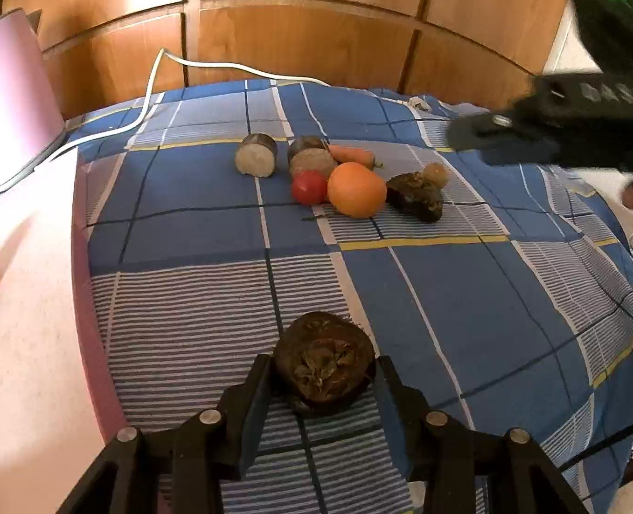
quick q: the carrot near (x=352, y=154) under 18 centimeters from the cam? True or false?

false

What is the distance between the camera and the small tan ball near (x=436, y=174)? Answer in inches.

It's roughly 9.2 inches from the lens.

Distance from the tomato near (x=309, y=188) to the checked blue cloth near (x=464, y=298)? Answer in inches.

It comes to 5.0 inches.

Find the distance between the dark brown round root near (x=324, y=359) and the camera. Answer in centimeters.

Roughly 10.3 centimeters.

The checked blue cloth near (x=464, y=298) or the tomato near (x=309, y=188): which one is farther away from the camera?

That would be the tomato.

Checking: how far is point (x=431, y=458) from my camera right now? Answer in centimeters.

I'd estimate 5.5 centimeters.

